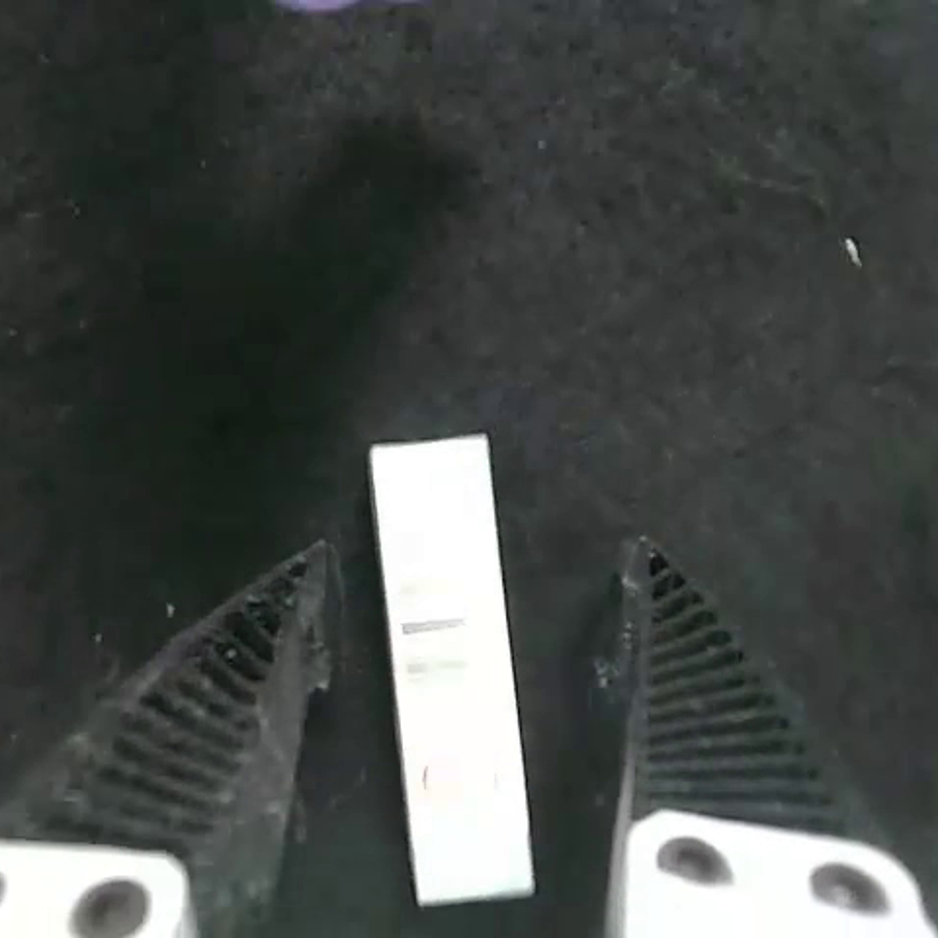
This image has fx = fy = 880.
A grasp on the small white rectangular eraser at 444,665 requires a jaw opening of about 1.7 cm.
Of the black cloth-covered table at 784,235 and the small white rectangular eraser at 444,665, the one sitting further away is the black cloth-covered table.
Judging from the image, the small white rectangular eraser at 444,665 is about 6.3 cm long.
